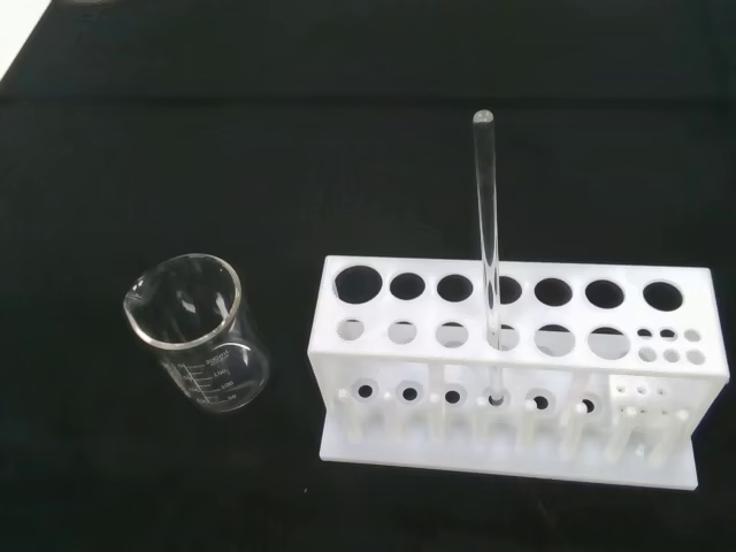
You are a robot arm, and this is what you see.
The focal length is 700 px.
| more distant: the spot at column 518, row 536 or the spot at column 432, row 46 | the spot at column 432, row 46 |
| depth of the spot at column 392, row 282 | 44.2 cm |
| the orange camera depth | no orange in this image |
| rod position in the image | column 488, row 217 |
